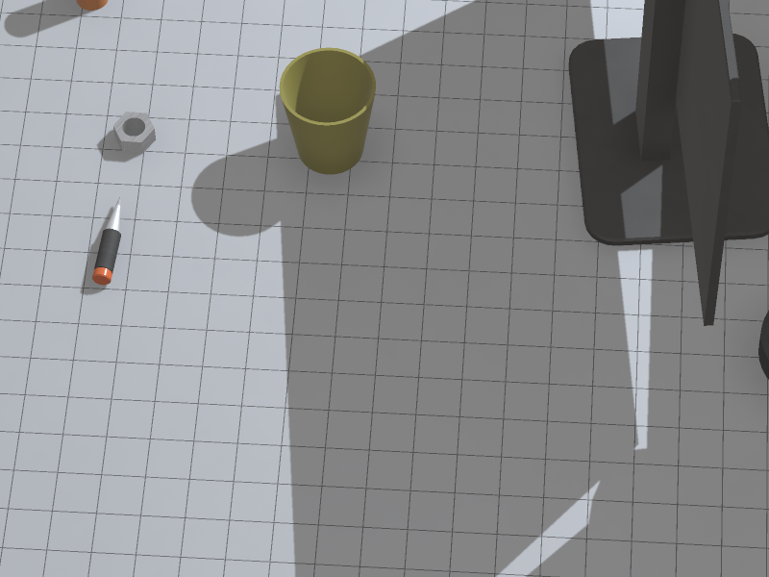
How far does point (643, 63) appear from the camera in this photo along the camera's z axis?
2.853 meters

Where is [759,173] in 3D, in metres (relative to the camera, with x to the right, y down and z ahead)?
(0.328, -0.100, 2.909)

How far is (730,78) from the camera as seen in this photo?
2484 millimetres

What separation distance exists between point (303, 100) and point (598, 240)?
0.943ft

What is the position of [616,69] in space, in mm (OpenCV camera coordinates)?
(207, -195, 2973)

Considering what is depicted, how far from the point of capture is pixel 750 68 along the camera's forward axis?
9.748 feet

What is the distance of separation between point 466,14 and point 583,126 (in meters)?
0.168

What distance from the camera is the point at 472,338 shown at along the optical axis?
2832 mm

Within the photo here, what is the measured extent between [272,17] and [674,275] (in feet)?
1.481

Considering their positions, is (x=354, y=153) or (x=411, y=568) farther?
(x=354, y=153)

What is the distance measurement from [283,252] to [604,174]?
28.9cm

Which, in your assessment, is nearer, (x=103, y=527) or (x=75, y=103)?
(x=103, y=527)

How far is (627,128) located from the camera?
2.937m

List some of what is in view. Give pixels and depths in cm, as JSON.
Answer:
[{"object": "marker", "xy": [109, 248], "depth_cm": 286.8}, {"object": "cup", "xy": [329, 107], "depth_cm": 294.1}]

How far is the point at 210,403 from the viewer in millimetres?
2800

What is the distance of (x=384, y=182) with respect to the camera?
9.585 ft

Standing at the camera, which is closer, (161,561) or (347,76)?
(161,561)

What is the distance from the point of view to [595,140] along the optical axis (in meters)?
2.930
